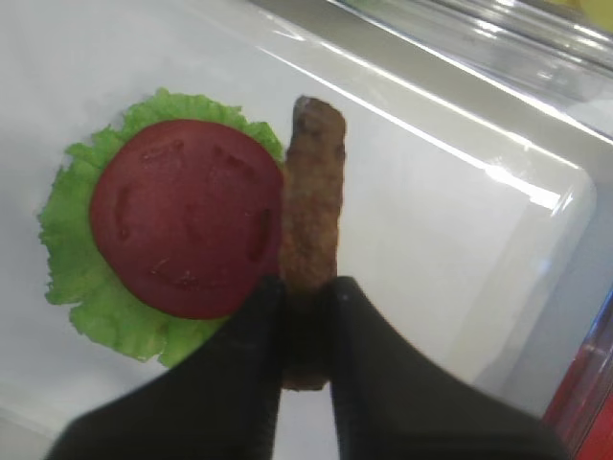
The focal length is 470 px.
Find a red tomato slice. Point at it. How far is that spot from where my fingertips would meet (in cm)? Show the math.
Where the fingertips would meet: pixel (307, 311), depth ~ 12.2 cm
Red tomato slice: pixel (186, 205), depth ~ 20.0 cm
Ahead = object depth - fingertip depth = 20.0 - 12.2 = 7.8 cm
Right of the fingertips ~ -5.2 cm
Down from the fingertips ~ -2.9 cm
Straight-line distance = sqrt(ahead**2 + right**2 + down**2) = sqrt(7.8**2 + (-5.2)**2 + (-2.9)**2) = 9.8 cm
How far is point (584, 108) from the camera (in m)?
0.23
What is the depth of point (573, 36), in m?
0.17
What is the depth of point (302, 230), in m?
0.12
